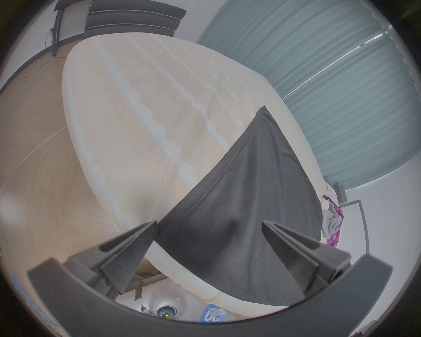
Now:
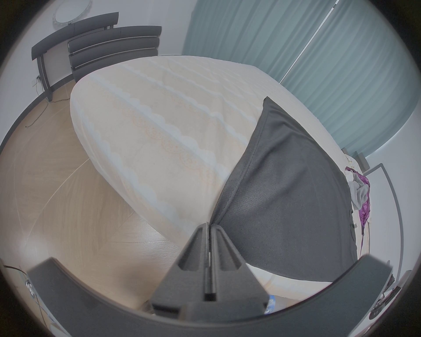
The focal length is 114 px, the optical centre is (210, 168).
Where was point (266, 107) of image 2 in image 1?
[259, 116]
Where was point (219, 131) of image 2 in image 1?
[196, 126]
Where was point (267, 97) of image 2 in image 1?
[264, 107]
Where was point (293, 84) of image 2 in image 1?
[295, 104]
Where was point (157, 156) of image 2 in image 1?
[117, 138]
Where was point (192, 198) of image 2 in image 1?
[141, 192]
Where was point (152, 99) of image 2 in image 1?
[136, 76]
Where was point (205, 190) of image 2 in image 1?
[158, 187]
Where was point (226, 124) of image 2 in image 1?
[208, 121]
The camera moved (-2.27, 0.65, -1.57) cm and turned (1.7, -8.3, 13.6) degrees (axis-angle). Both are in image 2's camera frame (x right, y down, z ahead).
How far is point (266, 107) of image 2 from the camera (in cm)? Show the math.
Match in image 1: (259, 116)
Lens distortion: too large to triangulate
Estimated depth ≈ 27.6 cm
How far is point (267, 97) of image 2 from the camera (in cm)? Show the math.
Match in image 1: (264, 107)
Lens distortion: too large to triangulate
Estimated depth ≈ 32.9 cm
